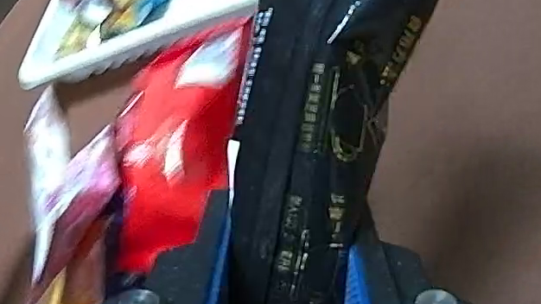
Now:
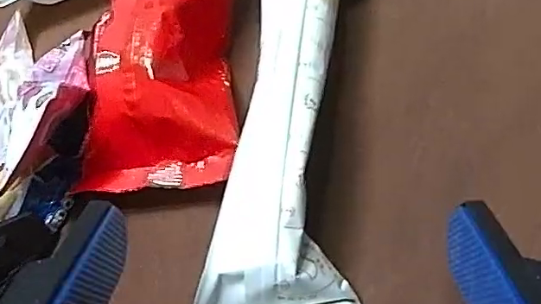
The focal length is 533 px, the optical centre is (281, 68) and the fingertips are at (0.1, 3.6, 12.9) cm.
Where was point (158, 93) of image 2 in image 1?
[186, 194]
